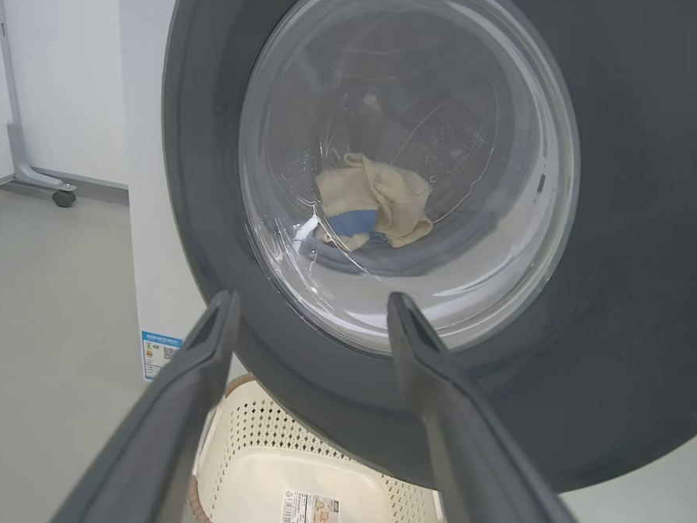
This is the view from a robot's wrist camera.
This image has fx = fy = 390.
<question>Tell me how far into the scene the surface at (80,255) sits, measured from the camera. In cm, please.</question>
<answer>93.3 centimetres</answer>
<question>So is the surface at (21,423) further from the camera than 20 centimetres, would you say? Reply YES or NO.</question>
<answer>YES</answer>
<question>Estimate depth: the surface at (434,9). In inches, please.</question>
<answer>15.1 inches</answer>
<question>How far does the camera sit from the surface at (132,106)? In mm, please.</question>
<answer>397 millimetres</answer>
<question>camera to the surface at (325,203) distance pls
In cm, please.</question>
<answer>52.9 centimetres</answer>
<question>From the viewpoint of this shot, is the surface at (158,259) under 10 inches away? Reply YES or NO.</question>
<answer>NO</answer>
